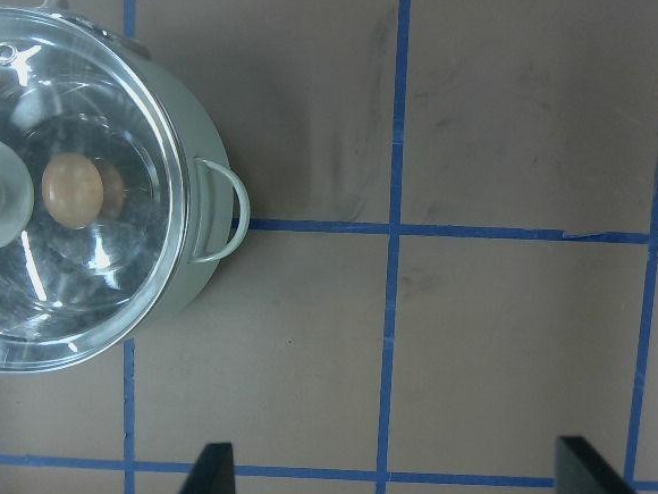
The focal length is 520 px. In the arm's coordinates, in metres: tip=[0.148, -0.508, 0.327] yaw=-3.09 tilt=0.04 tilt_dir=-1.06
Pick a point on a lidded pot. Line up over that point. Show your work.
Lidded pot: at (200, 251)
Where the gripper would land: (371, 300)
Offset right in the image ≈ -0.120 m
Offset up in the image ≈ 0.052 m
Image right, in the arm's axes = (cos(yaw), sin(yaw)) = (cos(-3.09), sin(-3.09)) = (-0.999, -0.052)
Image up, in the arm's axes = (-sin(yaw), cos(yaw)) = (0.052, -0.999)
Move = offset right * image right + offset up * image up = -0.120 * (-0.999, -0.052) + 0.052 * (0.052, -0.999) = (0.123, -0.046) m
Target = tip + move = (0.148, -0.508) + (0.123, -0.046) = (0.271, -0.554) m
Distance to move = sqrt(0.123^2 + (-0.046)^2) = 0.131 m
Lined up before the move (within 0.02 m)? 0.131 >= 0.02, so no
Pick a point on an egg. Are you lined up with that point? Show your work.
Egg: at (72, 190)
Where the gripper would land: (371, 300)
Offset right in the image ≈ -0.226 m
Offset up in the image ≈ 0.099 m
Image right, in the arm's axes = (cos(yaw), sin(yaw)) = (cos(-3.09), sin(-3.09)) = (-0.999, -0.052)
Image up, in the arm's axes = (-sin(yaw), cos(yaw)) = (0.052, -0.999)
Move = offset right * image right + offset up * image up = -0.226 * (-0.999, -0.052) + 0.099 * (0.052, -0.999) = (0.231, -0.087) m
Target = tip + move = (0.148, -0.508) + (0.231, -0.087) = (0.379, -0.595) m
Distance to move = sqrt(0.231^2 + (-0.087)^2) = 0.247 m
Lined up (within 0.02 m)? 0.247 >= 0.02, so no
